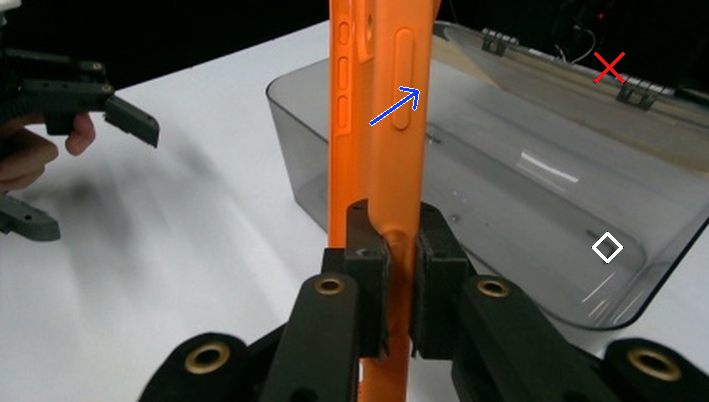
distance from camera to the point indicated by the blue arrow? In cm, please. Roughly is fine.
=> Around 7 centimeters.
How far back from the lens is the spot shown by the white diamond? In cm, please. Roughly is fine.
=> Around 25 centimeters.
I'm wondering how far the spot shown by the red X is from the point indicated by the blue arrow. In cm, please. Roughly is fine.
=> Around 189 centimeters.
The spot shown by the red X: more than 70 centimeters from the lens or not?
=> Yes.
